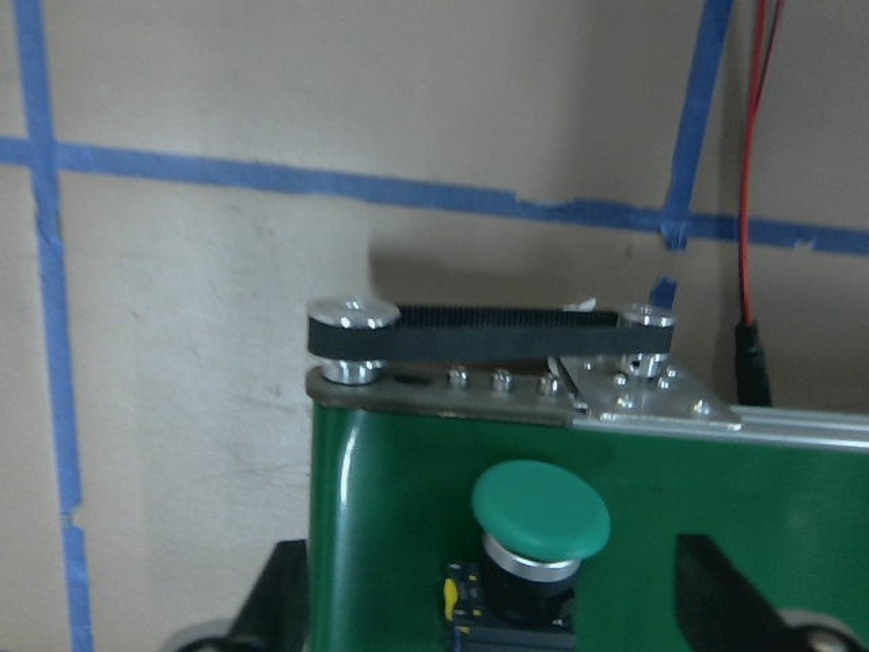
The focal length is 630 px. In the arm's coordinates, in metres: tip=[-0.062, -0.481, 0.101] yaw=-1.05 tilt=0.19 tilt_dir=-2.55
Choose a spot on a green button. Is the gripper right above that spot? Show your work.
Green button: at (539, 514)
Where the gripper would land: (479, 502)
Offset right in the image ≈ 0.017 m
Offset up in the image ≈ -0.002 m
Image right, in the arm's axes = (cos(yaw), sin(yaw)) = (cos(-1.05), sin(-1.05)) = (0.498, -0.867)
Image up, in the arm's axes = (-sin(yaw), cos(yaw)) = (0.867, 0.498)
Move = offset right * image right + offset up * image up = 0.017 * (0.498, -0.867) + (-0.002) * (0.867, 0.498) = (0.007, -0.016) m
Target = tip + move = (-0.062, -0.481) + (0.007, -0.016) = (-0.055, -0.497) m
Distance to move = sqrt(0.007^2 + (-0.016)^2) = 0.017 m
Lined up (within 0.02 m)? 0.017 < 0.02, so yes
